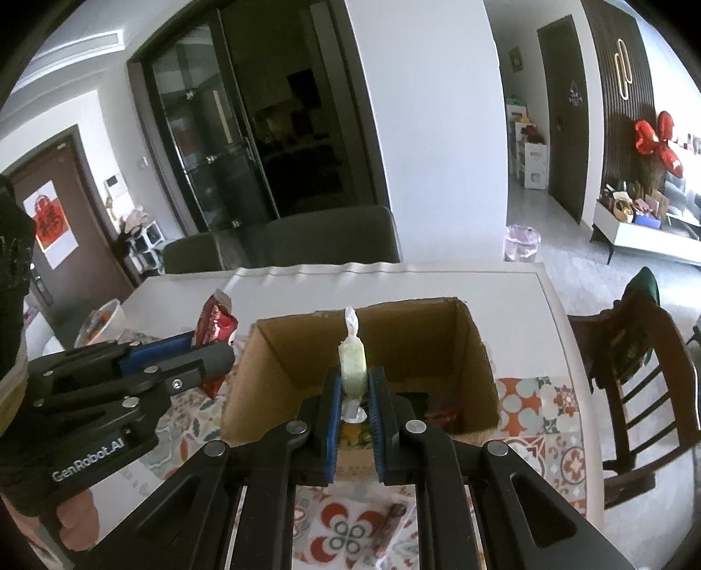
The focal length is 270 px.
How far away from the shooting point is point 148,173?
1.40 meters

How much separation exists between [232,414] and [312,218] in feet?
1.76

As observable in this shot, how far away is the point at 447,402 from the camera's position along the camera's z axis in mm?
314

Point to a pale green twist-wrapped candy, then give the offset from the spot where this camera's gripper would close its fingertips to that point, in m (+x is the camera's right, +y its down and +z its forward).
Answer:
(352,364), offset (-0.002, -0.011, -0.019)

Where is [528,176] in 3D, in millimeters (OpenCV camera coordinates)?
(2099, -1515, 2510)

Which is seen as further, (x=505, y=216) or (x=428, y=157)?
(x=505, y=216)

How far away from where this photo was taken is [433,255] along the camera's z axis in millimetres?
1414

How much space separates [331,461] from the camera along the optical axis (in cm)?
6.5

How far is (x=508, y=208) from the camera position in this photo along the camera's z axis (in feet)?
7.54

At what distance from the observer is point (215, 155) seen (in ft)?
4.54

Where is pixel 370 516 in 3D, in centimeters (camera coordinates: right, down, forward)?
(1.8, 24.3, 23.5)

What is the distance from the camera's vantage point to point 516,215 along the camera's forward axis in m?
2.16

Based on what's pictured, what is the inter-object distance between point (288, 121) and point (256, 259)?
0.99 meters

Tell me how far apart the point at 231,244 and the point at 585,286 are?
8.289ft

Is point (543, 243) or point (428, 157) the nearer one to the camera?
point (428, 157)

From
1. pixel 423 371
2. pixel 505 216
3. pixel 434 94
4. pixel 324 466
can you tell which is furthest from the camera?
pixel 505 216

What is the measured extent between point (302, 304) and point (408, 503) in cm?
42.0

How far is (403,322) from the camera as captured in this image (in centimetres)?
28.3
